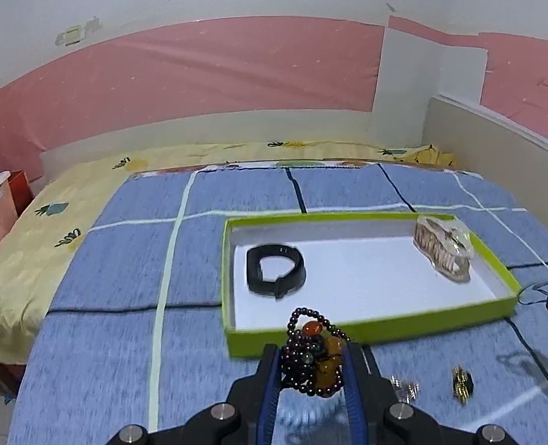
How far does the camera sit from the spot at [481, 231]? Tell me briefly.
I'd estimate 0.376 m.
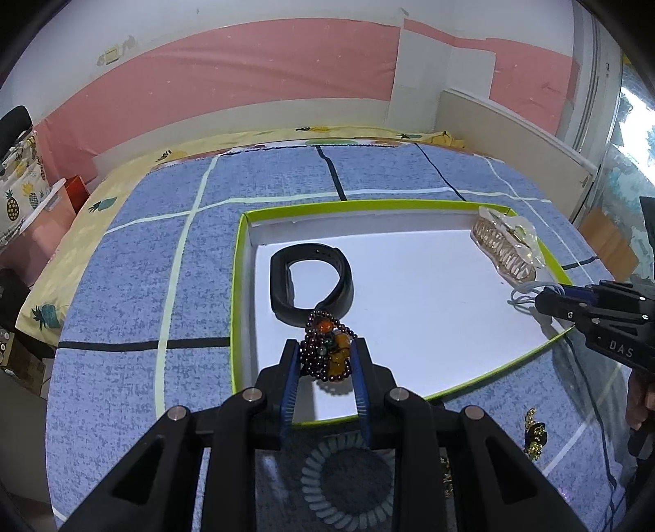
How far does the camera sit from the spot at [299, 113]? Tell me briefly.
I'd estimate 1.068 m.
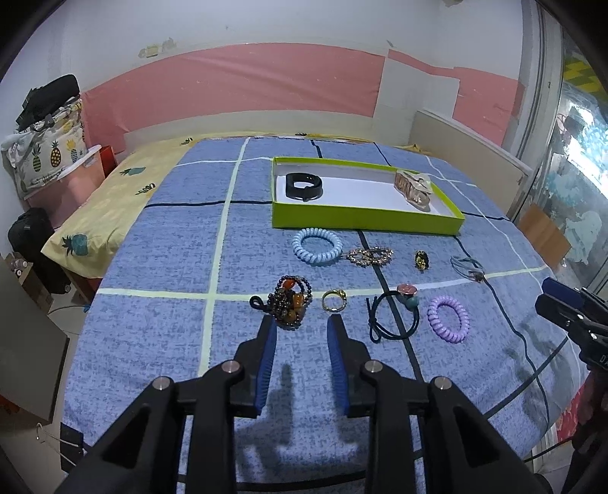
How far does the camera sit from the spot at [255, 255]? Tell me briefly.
I'd estimate 0.232 m.
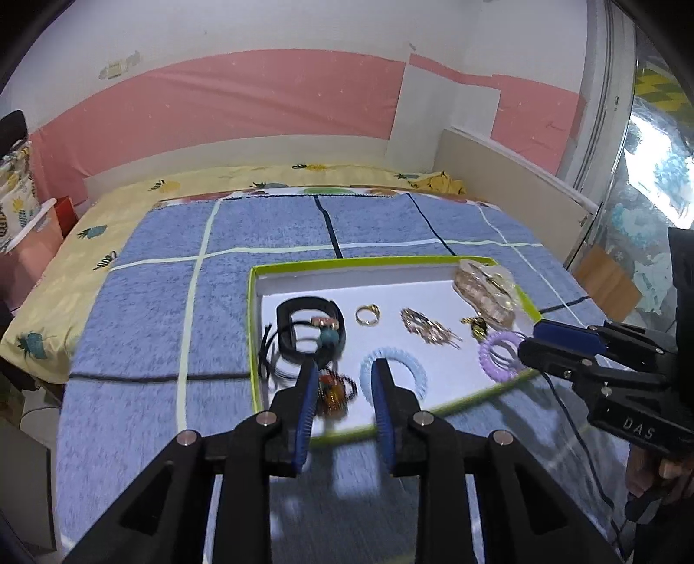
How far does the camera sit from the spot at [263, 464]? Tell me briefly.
I'd estimate 0.059 m.
